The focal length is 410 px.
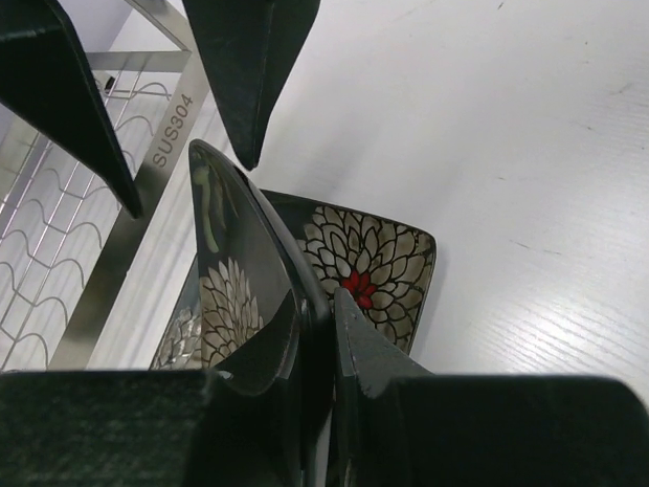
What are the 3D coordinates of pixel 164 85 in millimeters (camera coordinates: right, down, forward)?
(-171, -169, 440)

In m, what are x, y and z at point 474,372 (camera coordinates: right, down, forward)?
(0.089, 0.076, 0.240)

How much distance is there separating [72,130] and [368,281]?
0.193 meters

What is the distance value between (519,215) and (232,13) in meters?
0.201

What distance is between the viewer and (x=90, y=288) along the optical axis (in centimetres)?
32.1

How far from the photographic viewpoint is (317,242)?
30.0 centimetres

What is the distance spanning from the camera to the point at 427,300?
10.45 inches

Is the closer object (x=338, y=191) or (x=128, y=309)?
(x=338, y=191)

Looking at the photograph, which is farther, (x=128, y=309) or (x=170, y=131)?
(x=128, y=309)

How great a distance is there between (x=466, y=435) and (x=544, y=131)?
0.910 feet

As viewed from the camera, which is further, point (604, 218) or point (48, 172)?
point (48, 172)

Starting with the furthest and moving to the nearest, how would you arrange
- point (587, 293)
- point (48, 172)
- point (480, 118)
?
point (48, 172) > point (480, 118) > point (587, 293)

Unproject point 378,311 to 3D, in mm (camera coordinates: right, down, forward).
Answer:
(34, 43, 260)

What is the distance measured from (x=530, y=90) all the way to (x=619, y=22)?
0.063 metres

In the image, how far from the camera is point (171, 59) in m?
0.371

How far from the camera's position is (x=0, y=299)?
432 mm

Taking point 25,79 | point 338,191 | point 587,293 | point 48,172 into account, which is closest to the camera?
point 25,79

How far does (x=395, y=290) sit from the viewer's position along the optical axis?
25.8cm

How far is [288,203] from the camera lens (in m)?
0.316

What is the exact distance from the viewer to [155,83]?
447 millimetres

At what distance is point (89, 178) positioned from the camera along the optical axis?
0.420 metres

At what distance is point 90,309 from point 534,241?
0.327m
